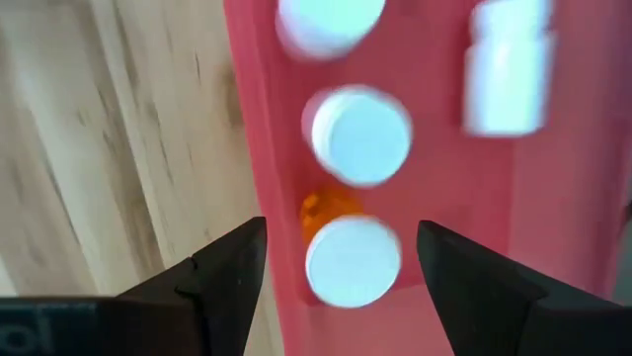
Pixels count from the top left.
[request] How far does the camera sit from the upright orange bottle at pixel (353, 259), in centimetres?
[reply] about 14.7 cm
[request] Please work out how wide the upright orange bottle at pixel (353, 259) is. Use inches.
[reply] about 1.7 in
